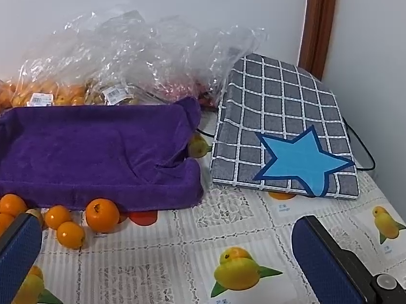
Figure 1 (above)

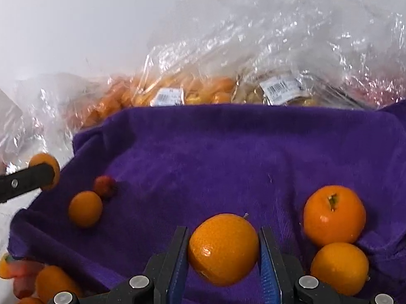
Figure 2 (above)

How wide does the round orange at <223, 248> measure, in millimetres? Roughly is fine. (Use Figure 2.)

~31 millimeters.

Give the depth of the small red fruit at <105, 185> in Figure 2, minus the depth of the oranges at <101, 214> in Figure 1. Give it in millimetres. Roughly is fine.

-112 millimeters.

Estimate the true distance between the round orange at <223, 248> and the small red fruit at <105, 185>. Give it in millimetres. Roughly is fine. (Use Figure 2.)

~175 millimeters.

